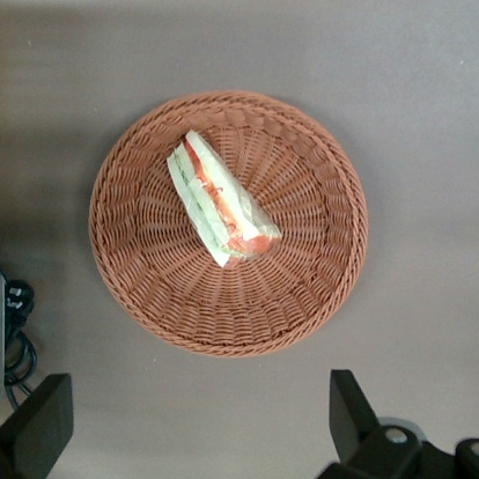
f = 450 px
Let's figure out how wide the basket at (x=252, y=308) is. Answer in cm. Just the number.
29.3
What distance separates the basket at (x=252, y=308) from the camera, in cm? Just the number.
54.1
